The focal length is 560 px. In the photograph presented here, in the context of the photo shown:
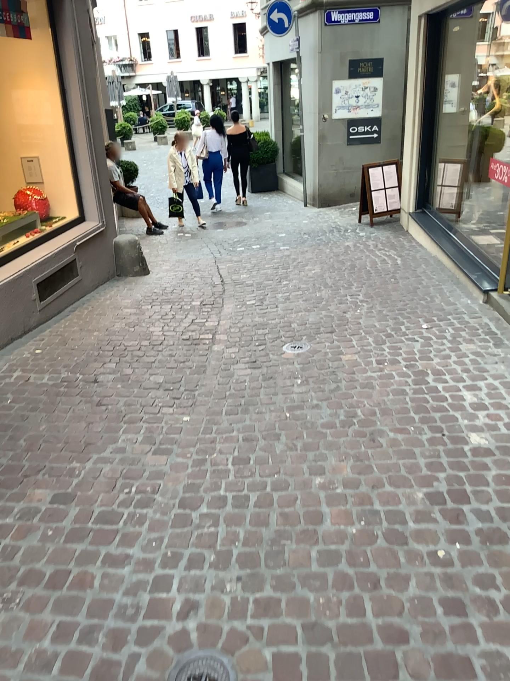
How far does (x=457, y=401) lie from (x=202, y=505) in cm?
156

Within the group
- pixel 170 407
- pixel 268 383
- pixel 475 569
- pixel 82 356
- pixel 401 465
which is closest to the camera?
pixel 475 569

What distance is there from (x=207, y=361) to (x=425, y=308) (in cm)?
188

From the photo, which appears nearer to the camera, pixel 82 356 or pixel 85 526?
pixel 85 526

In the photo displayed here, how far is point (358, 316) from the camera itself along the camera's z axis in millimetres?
4551

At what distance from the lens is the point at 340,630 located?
1.79 metres

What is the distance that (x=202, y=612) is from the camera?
1890 millimetres

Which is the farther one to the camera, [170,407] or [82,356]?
[82,356]

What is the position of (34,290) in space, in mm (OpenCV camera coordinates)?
(-1789, -351, 4605)

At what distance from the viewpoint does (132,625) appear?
6.10ft

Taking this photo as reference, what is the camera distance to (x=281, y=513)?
2344 millimetres

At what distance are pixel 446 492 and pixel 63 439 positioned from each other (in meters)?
1.92

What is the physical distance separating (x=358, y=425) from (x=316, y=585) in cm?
113

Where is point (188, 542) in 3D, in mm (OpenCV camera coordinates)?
(-256, 822, 2217)

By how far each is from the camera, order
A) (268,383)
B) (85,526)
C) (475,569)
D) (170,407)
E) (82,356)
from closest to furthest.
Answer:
(475,569) → (85,526) → (170,407) → (268,383) → (82,356)

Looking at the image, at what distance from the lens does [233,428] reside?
3047 millimetres

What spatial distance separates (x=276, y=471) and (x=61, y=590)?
1049mm

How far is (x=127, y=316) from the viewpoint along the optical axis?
486 cm

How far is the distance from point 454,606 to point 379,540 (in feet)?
1.20

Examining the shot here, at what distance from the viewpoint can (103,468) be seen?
8.95ft

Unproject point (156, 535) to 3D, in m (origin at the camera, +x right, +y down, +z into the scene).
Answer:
(-0.39, 0.81, 2.27)

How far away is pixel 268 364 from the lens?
3.82m
